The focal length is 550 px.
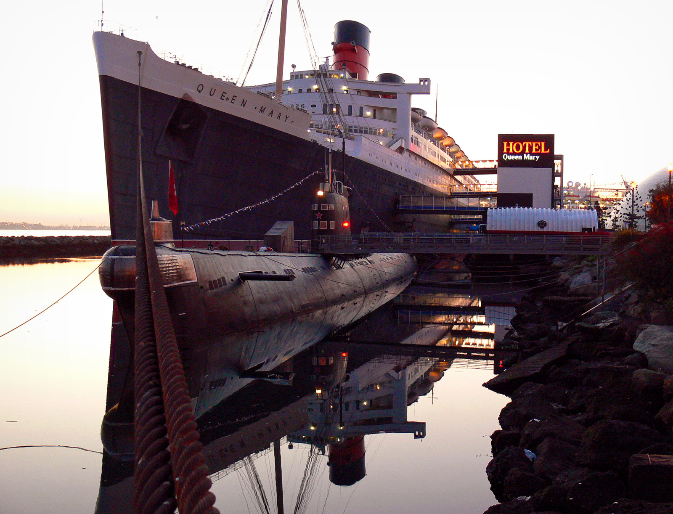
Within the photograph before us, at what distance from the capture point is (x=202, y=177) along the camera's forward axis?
20594 millimetres

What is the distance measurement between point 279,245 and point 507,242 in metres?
9.81

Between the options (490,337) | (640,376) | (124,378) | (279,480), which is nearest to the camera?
(279,480)

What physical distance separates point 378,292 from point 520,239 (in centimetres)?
825

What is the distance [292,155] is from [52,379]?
1568 centimetres

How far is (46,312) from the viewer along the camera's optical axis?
23.6m

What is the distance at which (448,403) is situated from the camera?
11773 millimetres

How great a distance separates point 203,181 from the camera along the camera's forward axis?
813 inches

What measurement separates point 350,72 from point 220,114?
25.3 m

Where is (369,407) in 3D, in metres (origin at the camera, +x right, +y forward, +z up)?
(0.69, 11.44, -3.15)

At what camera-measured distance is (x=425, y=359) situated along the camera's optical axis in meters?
15.9

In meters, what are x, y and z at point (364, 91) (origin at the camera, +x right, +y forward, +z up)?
(2.27, 43.75, 13.21)

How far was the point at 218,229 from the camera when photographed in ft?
70.2

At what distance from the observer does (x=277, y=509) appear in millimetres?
7016

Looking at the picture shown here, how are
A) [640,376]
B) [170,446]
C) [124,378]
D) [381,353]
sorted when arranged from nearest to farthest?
[170,446]
[640,376]
[124,378]
[381,353]

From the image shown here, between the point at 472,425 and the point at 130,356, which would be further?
the point at 130,356

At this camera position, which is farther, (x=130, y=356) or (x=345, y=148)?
(x=345, y=148)

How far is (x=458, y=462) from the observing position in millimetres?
8523

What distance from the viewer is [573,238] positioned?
81.5ft

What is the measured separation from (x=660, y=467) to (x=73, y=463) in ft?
24.8

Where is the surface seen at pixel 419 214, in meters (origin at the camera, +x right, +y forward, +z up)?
(7.15, 47.19, 3.67)

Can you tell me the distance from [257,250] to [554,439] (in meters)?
17.7

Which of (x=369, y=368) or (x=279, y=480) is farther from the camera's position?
(x=369, y=368)
